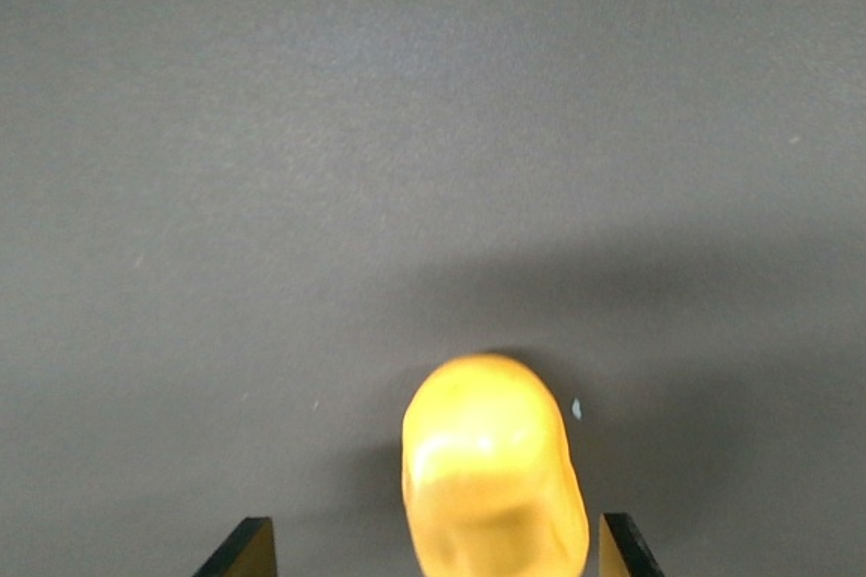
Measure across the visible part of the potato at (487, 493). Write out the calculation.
True size ~ 5.3 cm
Edge pixels: (406, 512), (574, 473)
Apparent size = sqrt((574 - 406)**2 + (512 - 473)**2) = 172 px
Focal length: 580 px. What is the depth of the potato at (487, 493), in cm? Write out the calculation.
Distance = focal length * true size / apparent size = 580 * 5.3 / 172 = 17.9 cm
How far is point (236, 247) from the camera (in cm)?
20.7
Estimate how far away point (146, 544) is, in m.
0.231
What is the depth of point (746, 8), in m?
0.190
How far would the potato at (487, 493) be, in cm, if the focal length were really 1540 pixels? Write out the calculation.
Distance = focal length * true size / apparent size = 1540 * 5.3 / 172 = 47.5 cm
